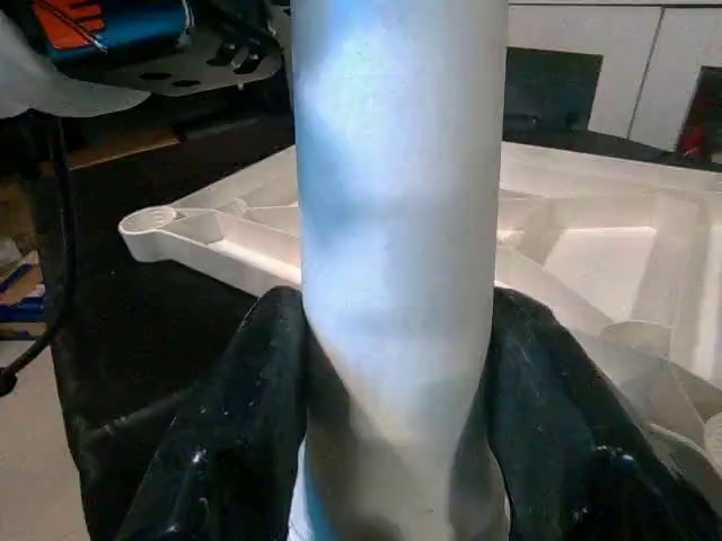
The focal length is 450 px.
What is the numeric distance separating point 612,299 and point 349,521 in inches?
13.21

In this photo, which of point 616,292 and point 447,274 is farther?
point 616,292

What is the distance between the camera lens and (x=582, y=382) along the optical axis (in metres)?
0.069

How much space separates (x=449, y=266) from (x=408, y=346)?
16mm

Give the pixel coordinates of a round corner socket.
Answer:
(158, 221)

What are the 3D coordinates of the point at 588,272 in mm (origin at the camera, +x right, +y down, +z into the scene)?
(201, -3, 391)

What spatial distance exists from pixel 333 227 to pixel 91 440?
266mm

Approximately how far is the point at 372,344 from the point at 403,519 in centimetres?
3.8

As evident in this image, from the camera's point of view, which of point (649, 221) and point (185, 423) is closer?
point (185, 423)

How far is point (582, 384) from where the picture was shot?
0.068m

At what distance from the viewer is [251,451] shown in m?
0.061

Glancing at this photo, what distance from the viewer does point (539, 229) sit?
1.476 feet

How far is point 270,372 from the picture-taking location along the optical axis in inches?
2.86

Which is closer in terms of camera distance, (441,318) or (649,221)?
(441,318)

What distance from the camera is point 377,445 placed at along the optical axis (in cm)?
8.6

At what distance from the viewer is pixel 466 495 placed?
9.3 centimetres

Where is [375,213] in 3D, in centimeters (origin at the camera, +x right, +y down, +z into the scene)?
(0.3, -1.1, 7.6)

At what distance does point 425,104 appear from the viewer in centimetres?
7.1
